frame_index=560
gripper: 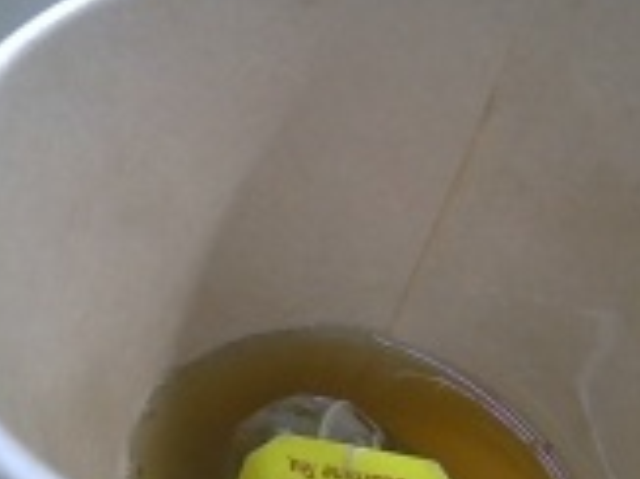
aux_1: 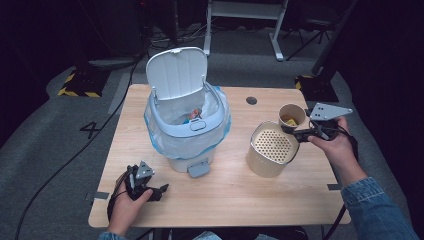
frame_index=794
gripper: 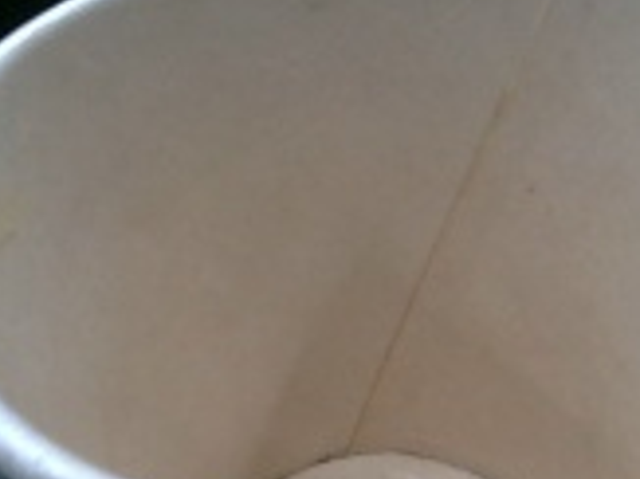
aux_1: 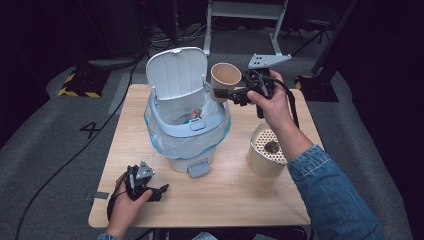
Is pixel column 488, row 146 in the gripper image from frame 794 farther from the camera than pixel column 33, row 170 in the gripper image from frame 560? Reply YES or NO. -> YES
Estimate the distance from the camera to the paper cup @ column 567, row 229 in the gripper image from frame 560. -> 107mm
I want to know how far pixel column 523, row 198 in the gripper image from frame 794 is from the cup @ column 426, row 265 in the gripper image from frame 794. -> 24mm
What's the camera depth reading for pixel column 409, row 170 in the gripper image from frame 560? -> 116mm
